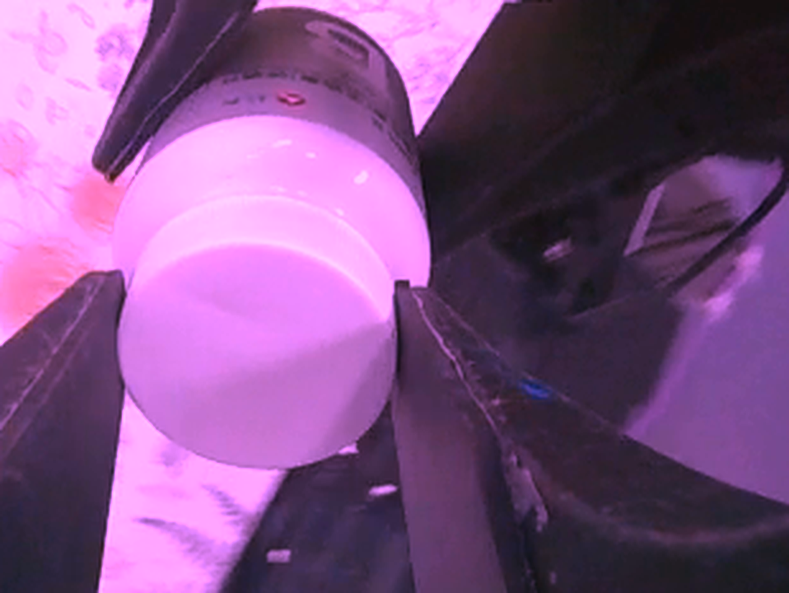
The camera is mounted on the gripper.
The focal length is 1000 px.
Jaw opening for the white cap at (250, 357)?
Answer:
0.037 m
